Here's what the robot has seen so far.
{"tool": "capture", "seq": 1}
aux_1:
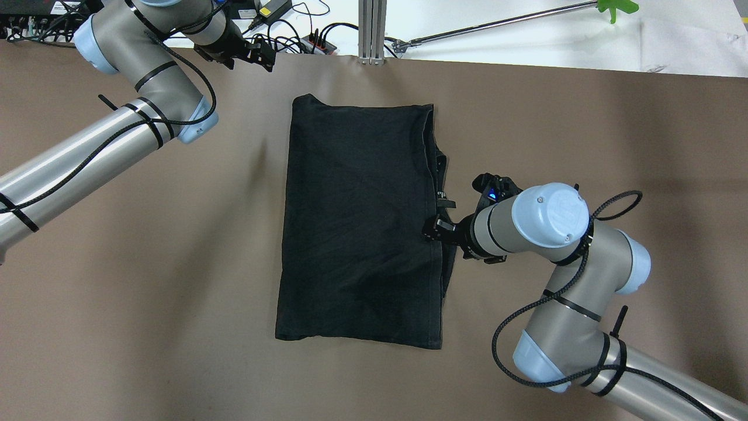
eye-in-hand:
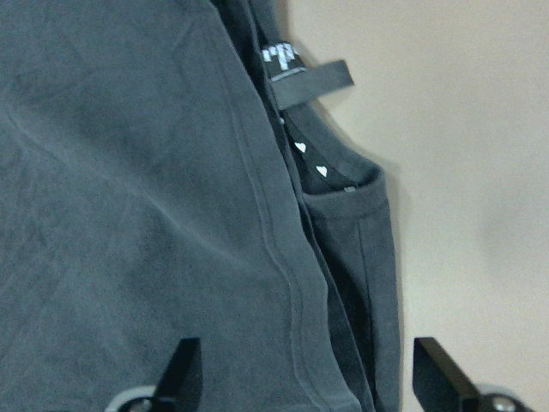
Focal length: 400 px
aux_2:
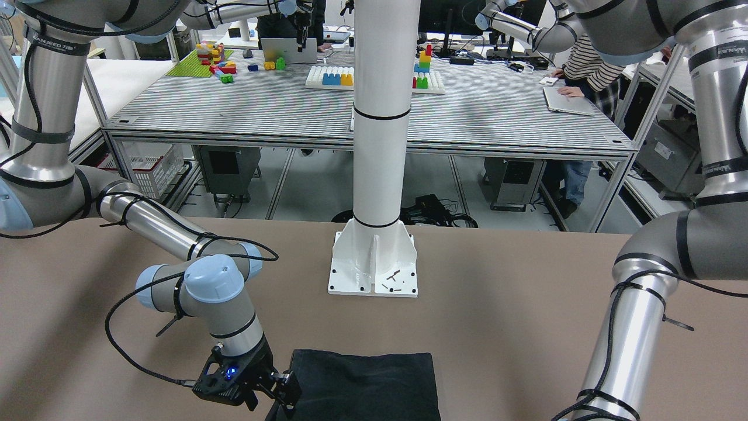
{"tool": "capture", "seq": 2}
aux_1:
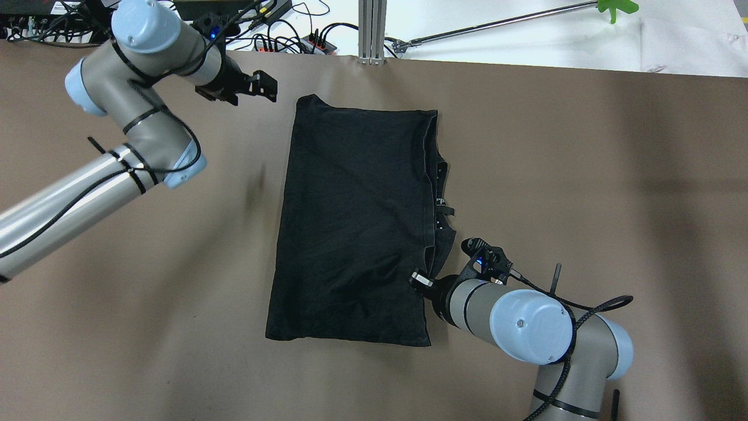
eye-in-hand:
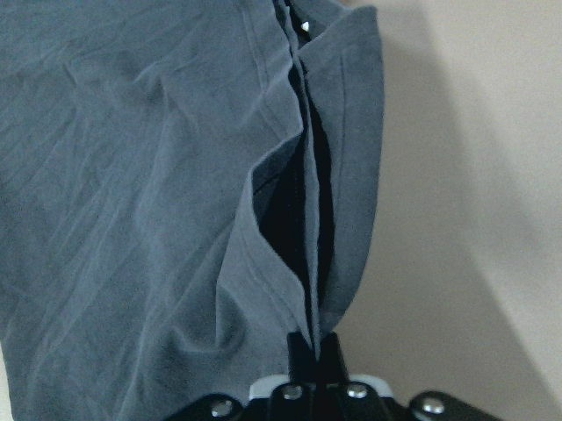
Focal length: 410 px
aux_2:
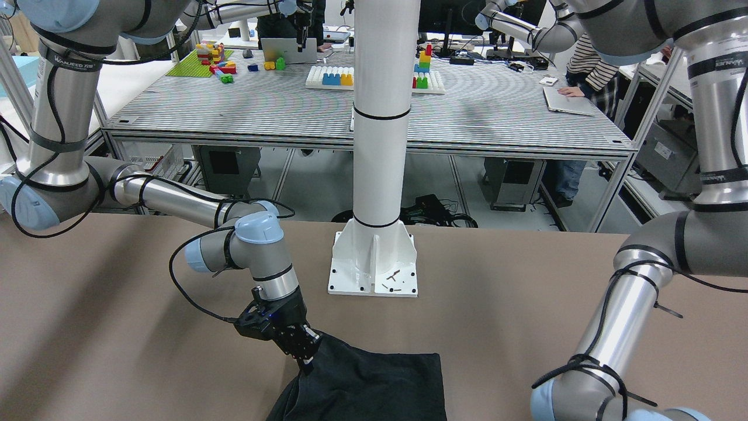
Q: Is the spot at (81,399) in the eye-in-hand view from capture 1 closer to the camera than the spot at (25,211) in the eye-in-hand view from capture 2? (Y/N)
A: Y
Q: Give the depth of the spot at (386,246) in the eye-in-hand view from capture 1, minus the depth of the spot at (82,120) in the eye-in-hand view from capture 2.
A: -82 mm
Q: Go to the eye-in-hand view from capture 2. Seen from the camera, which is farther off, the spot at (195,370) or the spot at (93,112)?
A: the spot at (93,112)
